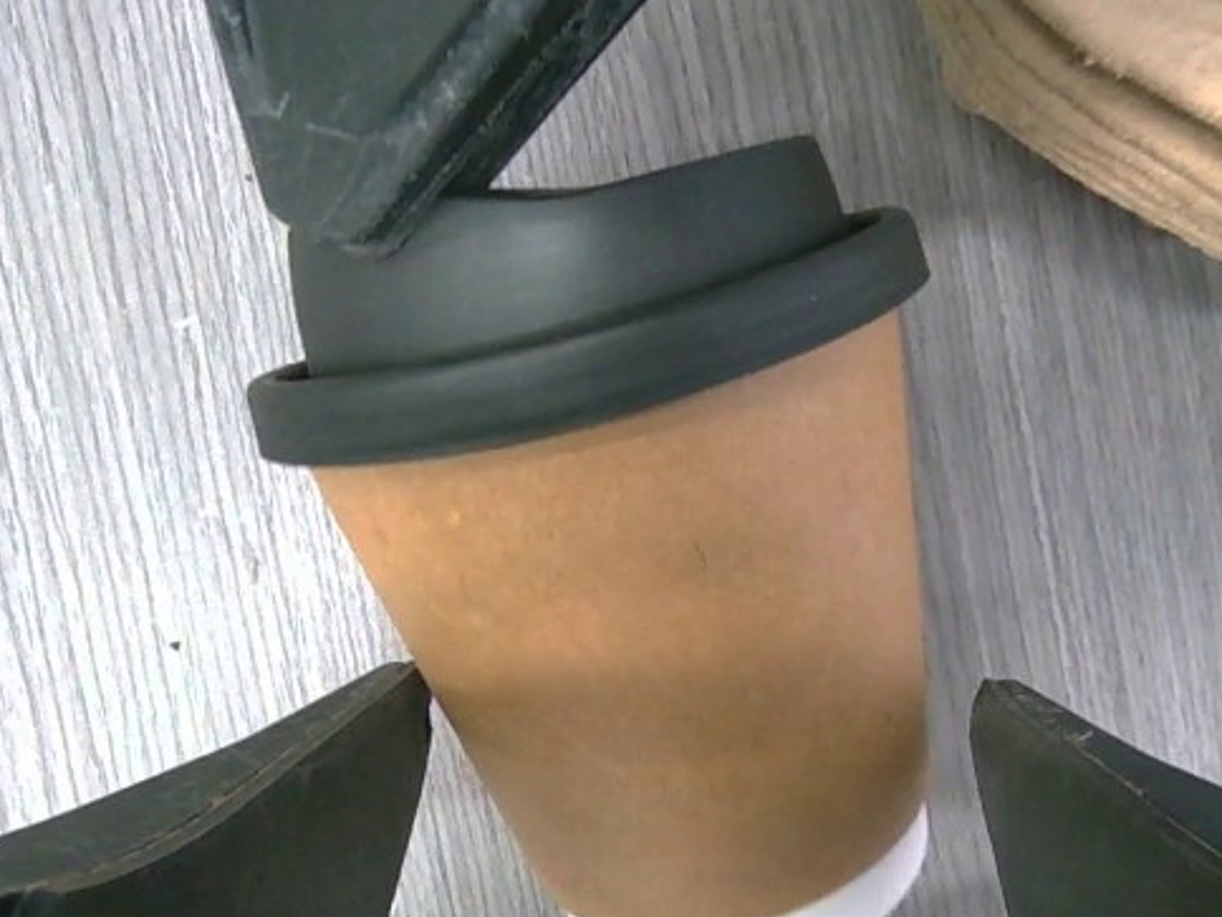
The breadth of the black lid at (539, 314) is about 2.3 cm.
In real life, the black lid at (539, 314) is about 7.0 cm long.
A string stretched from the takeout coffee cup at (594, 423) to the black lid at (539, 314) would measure 1.2 cm.
